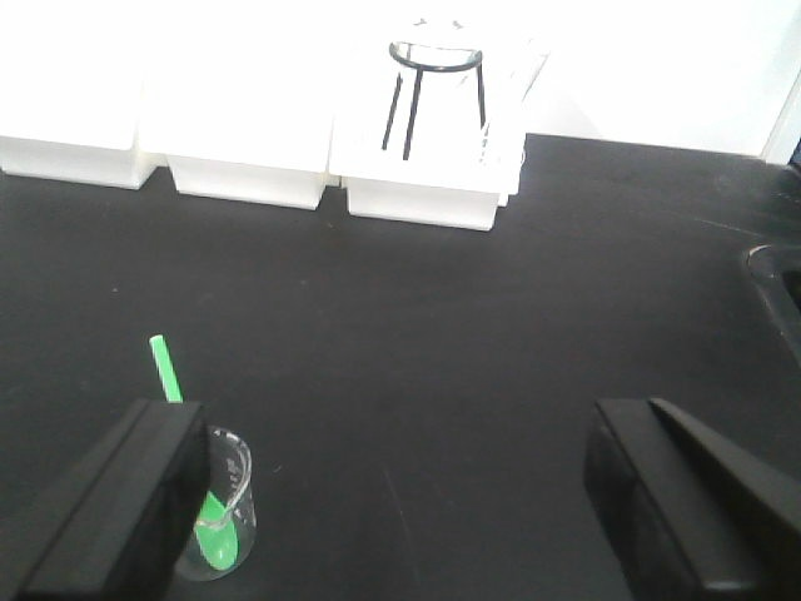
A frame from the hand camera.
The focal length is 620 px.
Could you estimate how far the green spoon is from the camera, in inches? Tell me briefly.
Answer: Estimated at 12.4 inches.
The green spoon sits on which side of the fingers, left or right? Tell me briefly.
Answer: Going by the photo, left.
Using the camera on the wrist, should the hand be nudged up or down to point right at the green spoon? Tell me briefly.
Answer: Go down.
